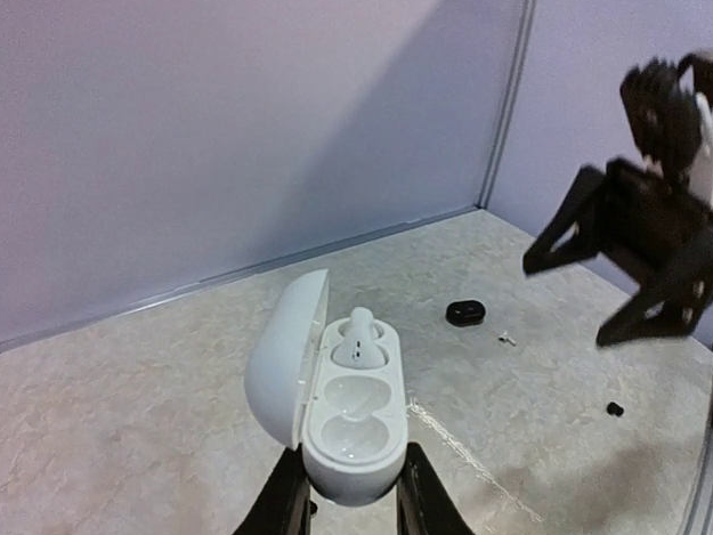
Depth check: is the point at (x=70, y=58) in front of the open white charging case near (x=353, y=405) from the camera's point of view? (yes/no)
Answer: no
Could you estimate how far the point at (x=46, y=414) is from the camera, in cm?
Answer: 32.6 cm.
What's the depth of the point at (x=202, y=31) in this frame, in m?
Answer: It's 0.403 m away.
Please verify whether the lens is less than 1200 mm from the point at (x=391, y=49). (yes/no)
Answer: yes
